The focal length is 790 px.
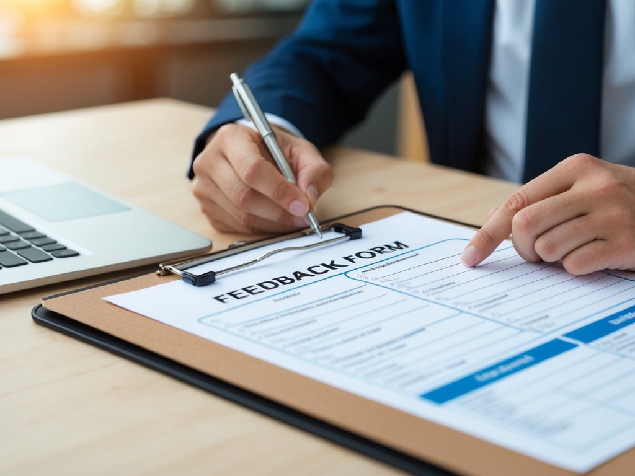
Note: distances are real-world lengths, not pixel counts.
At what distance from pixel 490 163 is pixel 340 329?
81 centimetres

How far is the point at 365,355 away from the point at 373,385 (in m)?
0.04

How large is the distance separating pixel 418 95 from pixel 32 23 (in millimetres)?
2023

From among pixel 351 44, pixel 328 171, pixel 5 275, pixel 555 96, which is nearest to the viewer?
pixel 5 275

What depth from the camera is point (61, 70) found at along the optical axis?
2.99 metres

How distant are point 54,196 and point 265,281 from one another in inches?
14.2

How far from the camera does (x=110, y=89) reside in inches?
124

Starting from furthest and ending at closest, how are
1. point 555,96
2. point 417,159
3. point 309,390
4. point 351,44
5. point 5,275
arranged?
point 417,159, point 351,44, point 555,96, point 5,275, point 309,390

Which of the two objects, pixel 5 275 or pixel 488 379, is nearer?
pixel 488 379

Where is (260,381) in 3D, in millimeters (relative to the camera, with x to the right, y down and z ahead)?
(-35, 87, 478)

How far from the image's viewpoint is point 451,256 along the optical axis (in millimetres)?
688

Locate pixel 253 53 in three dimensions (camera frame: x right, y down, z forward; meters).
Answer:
(-0.28, -0.82, 3.52)

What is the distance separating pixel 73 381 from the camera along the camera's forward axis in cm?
51

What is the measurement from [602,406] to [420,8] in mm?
879

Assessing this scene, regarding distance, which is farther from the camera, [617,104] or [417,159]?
[417,159]

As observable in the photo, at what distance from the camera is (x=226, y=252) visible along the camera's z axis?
69cm

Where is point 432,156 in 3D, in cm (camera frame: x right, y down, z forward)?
(19, -14, 134)

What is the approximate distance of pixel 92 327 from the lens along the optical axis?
0.57 metres

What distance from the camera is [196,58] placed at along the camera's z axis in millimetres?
3322

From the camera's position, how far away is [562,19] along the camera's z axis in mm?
990

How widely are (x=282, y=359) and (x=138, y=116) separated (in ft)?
3.19

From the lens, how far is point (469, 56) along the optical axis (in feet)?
3.80

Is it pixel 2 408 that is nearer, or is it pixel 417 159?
pixel 2 408
